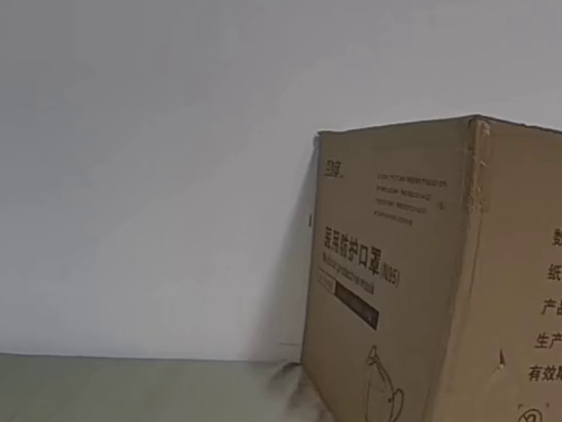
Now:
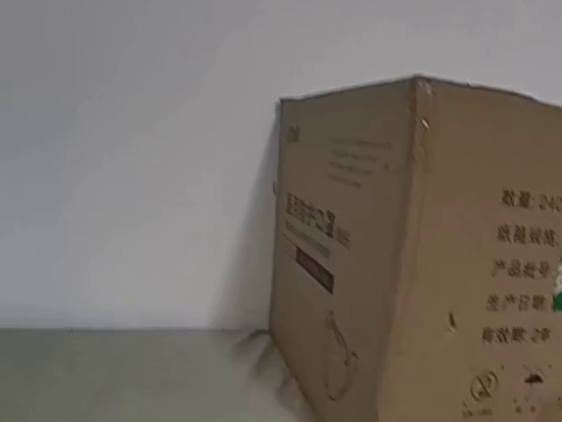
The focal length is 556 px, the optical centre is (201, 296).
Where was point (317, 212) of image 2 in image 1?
[361, 248]
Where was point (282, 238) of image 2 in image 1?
[319, 272]
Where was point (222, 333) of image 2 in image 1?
[255, 365]
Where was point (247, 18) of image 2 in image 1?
[287, 49]
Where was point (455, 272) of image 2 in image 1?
[506, 310]
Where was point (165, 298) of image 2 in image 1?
[198, 328]
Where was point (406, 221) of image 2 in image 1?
[462, 259]
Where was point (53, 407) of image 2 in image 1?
out of view
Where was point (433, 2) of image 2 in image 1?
[469, 37]
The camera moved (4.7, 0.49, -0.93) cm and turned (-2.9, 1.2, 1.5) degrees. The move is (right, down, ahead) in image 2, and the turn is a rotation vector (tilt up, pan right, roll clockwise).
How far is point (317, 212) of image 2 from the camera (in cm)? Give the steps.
In image 1: (361, 248)
Lens distortion: small
With the camera's turn undone = (361, 248) rotated by (2.9, -1.2, -1.5) degrees = (348, 216)
Parallax in x = 348 − 317 = 31 px
Pixels from centre = 348 − 201 = 147 px
Depth = (focal length × move right − pixels from centre × move ahead) ÷ parallax = (556 × 4.7 − 147 × (-0.93)) ÷ 31 = (2613.2 − (-136.71)) ÷ 31 = 2749.91 ÷ 31 = 88.7 cm
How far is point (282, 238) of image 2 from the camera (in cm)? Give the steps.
In image 1: (319, 272)
Lens distortion: small
With the camera's turn undone = (319, 272) rotated by (2.9, -1.2, -1.5) degrees = (306, 241)
Parallax in x = 306 − 282 = 24 px
Pixels from centre = 306 − 201 = 105 px
Depth = (focal length × move right − pixels from centre × move ahead) ÷ parallax = (556 × 4.7 − 105 × (-0.93)) ÷ 24 = (2613.2 − (-97.65)) ÷ 24 = 2710.85 ÷ 24 = 113.0 cm
